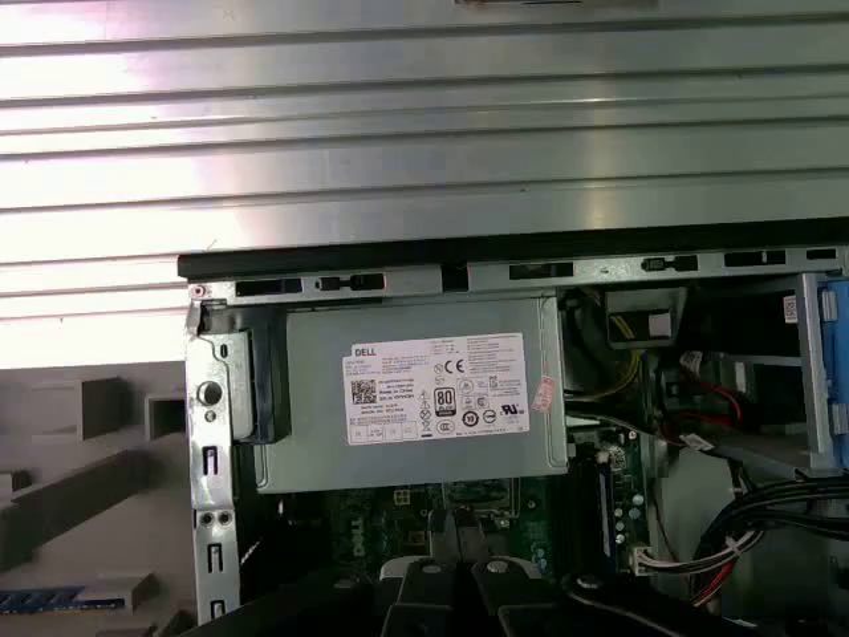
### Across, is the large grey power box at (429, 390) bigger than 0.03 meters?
yes

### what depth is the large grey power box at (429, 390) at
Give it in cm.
roughly 22.4 centimeters

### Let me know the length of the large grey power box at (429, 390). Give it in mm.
roughly 115 millimeters

